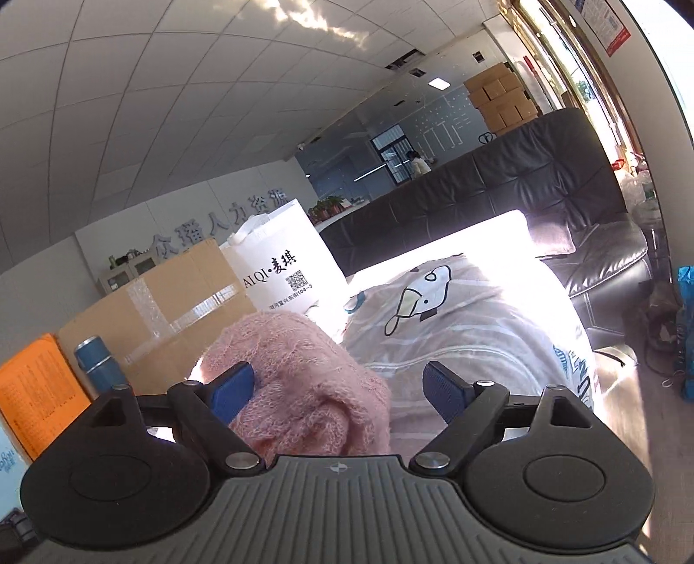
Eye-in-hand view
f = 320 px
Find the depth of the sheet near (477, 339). 0.249 m.
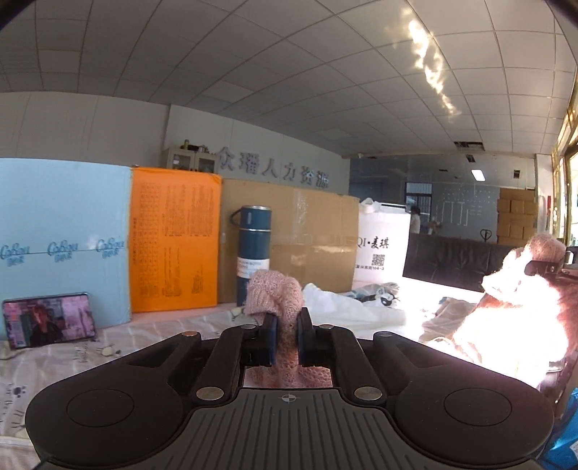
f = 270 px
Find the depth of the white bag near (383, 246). 0.838 m.
